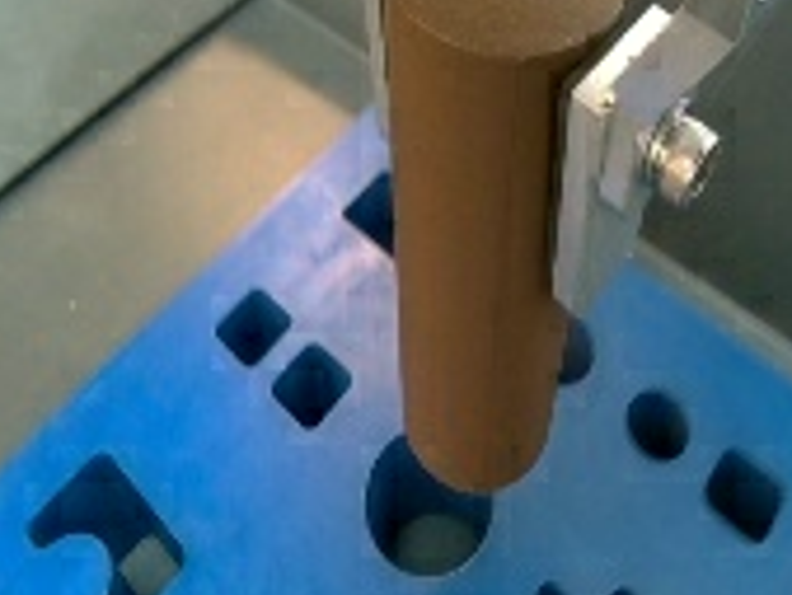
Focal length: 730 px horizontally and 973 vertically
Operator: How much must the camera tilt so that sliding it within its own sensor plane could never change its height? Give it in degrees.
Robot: 41 degrees
